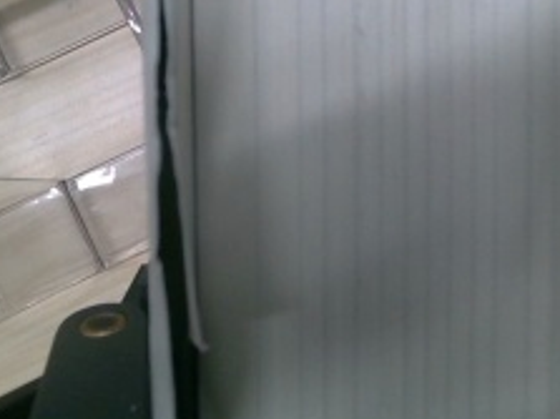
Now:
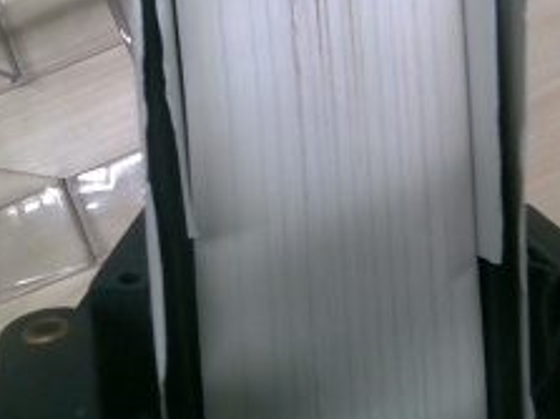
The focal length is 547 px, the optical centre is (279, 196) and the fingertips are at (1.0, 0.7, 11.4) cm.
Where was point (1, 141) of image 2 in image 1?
out of view
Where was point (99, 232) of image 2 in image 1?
[105, 234]
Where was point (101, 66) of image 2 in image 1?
[101, 51]
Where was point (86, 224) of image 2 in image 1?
[91, 228]
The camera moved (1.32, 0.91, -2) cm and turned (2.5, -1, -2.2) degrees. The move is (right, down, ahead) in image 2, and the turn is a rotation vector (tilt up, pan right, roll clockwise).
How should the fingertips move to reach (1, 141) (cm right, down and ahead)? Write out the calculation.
Same point in image 1: out of view, so can't triangulate
Depth by eye ≈ 28.0 cm
Right of the camera ≈ -14.4 cm
Down from the camera ≈ -2.8 cm
From the fingertips = (right, down, depth) - fingertips = (-14.4, -2.8, 28.0) - (1.0, 0.7, 11.4) = (-15.4, -3.5, 16.6) cm
Between the fingers? no
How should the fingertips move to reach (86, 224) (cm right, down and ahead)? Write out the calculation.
Same point in image 1: (91, 228)
Lens distortion: small
Corrected for the turn = (91, 228) rotated by (-2.5, 1, 2.2) degrees = (99, 245)
Shift in y = 245 - 224 = 21 px
Pixels from centre = 245 - 196 = 49 px
Depth = (focal length × move down - pixels from centre × move ahead) / shift = (547 × 0.91 - 49 × (-2)) / 21 = (497.77 - (-98)) / 21 = 595.77 / 21 = 28.4 cm
Right of the camera = (x - centre x) × depth / focal length = (86 - 279) × 28.4 / 547 = -10.0 cm
Down from the camera = (y - centre y) × depth / focal length = (224 - 196) × 28.4 / 547 = 1.5 cm
From the fingertips = (right, down, depth) - fingertips = (-10.0, 1.5, 28.4) - (1.0, 0.7, 11.4) = (-11.0, 0.8, 17.0) cm
Between the fingers? no
